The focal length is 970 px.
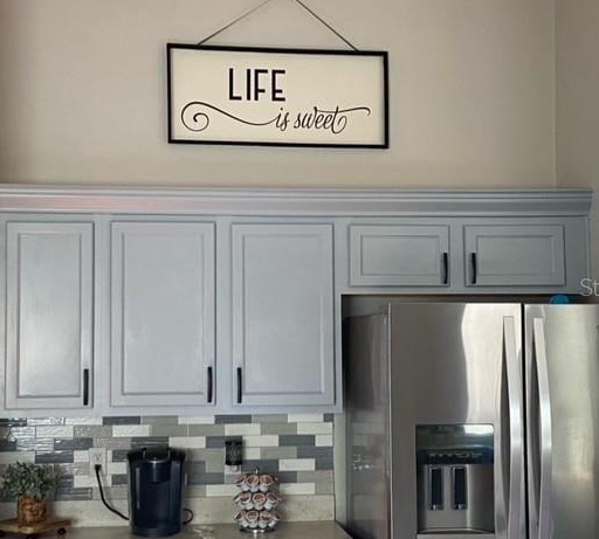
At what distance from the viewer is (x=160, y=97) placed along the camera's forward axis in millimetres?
3915

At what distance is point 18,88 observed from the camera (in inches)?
151

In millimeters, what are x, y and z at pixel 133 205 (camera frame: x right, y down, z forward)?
(-605, -235, 3560)

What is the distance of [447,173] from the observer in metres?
4.03

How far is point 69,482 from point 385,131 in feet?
6.19

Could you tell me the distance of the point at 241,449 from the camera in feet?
12.8

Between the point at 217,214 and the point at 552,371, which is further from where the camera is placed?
the point at 217,214

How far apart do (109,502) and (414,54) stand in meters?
2.20

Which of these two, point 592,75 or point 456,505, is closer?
point 456,505

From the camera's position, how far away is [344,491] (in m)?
3.89

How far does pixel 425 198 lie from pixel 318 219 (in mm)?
406

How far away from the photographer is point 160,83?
3918mm

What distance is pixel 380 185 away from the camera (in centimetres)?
399

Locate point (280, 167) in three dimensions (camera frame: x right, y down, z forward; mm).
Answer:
(-78, -413, 3949)

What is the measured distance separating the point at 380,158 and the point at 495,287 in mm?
745

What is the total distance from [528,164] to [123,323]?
180 centimetres

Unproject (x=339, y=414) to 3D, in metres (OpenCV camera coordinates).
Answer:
(0.16, 0.58, 3.88)

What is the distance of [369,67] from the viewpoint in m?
4.01

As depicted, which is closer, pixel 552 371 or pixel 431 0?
pixel 552 371

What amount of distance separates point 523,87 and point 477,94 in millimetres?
199

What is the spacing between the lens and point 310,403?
141 inches
